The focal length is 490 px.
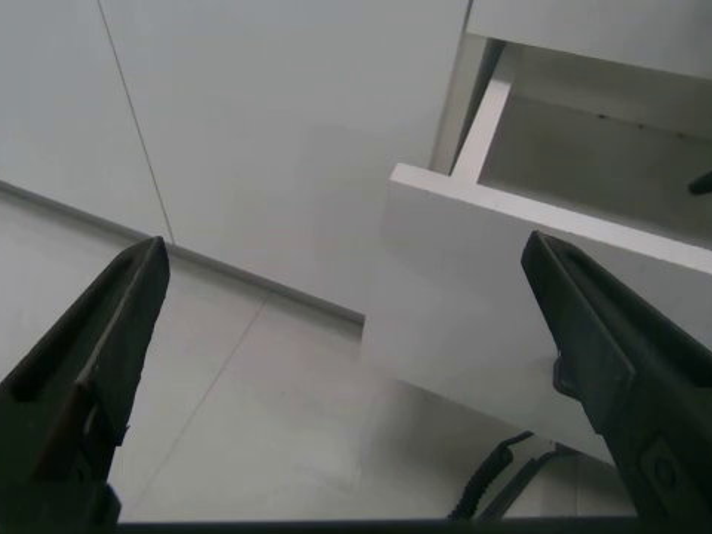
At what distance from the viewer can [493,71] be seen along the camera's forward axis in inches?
17.14

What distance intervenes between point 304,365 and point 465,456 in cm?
24.9

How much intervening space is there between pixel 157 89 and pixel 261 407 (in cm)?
42.6

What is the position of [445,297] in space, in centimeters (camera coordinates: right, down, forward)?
(5.9, 2.0, 33.2)

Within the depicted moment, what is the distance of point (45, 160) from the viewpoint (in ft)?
2.236

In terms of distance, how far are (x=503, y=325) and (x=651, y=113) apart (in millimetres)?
423

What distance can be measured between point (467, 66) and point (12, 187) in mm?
869

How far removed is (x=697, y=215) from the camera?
0.513 meters

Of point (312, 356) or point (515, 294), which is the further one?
point (312, 356)

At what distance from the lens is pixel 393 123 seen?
444 mm

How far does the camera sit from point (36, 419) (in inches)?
2.71

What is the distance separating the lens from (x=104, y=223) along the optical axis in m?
0.820

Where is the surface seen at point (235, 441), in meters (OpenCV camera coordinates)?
(-0.162, 0.232, 0.631)

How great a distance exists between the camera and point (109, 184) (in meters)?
0.663

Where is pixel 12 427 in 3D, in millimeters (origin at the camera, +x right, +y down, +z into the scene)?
(-51, 24, 67)

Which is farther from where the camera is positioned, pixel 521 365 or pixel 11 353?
pixel 11 353

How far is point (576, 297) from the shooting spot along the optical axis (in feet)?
0.355

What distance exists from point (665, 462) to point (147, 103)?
577mm

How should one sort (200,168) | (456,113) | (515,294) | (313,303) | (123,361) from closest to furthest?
1. (123,361)
2. (515,294)
3. (456,113)
4. (200,168)
5. (313,303)

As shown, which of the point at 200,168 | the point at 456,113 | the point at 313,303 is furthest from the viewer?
the point at 313,303

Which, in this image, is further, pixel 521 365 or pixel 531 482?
pixel 531 482

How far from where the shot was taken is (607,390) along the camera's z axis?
0.316 ft

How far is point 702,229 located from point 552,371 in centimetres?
28.1
